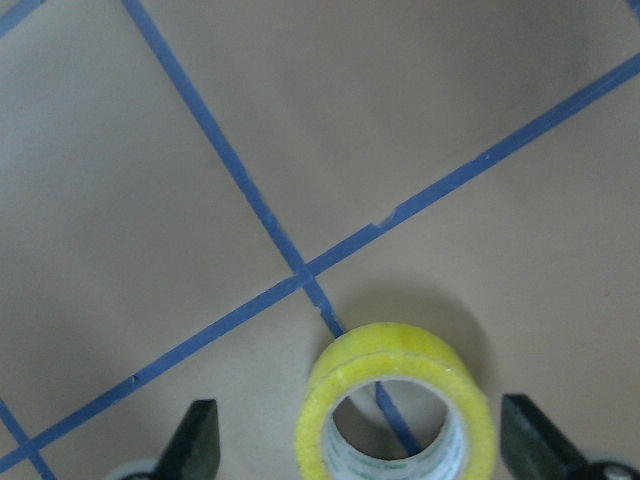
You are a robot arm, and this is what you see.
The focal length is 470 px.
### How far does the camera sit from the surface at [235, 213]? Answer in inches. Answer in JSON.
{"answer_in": 11.7}

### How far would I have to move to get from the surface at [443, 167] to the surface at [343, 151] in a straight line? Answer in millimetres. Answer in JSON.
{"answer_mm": 61}

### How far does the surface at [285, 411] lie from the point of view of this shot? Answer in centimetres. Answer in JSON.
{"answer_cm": 31.4}

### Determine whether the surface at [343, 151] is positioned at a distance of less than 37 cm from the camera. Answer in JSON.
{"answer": true}

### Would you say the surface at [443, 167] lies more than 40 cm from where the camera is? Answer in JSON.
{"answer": false}

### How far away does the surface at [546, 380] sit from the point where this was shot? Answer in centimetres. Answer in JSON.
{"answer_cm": 29.5}

